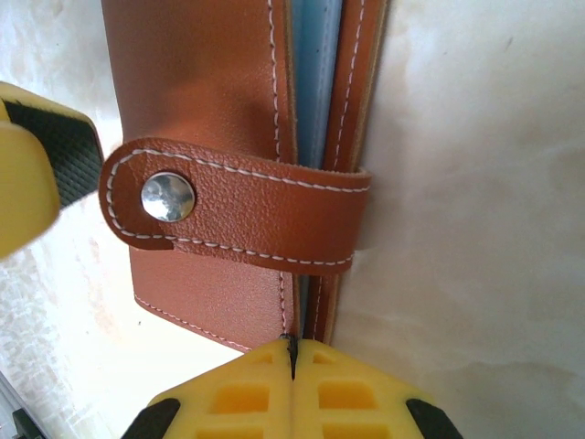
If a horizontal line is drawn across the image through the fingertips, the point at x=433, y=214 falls above it.
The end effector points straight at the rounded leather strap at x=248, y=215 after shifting 0.01 meters left and 0.04 meters up.
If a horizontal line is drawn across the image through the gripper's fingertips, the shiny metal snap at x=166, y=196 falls above it.
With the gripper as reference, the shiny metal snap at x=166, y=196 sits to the left.
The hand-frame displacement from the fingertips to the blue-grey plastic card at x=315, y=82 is 0.00 meters right, 0.07 meters up and 0.01 meters forward.
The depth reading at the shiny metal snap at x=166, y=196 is 0.07 meters.
